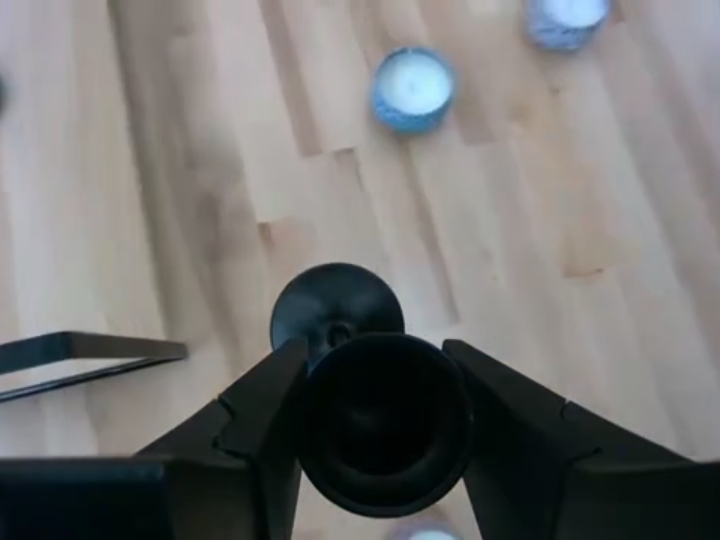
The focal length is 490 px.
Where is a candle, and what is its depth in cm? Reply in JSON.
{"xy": [413, 90], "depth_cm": 36.7}
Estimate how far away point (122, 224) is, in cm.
32.2
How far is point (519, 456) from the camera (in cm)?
7.0
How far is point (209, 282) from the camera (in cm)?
36.1
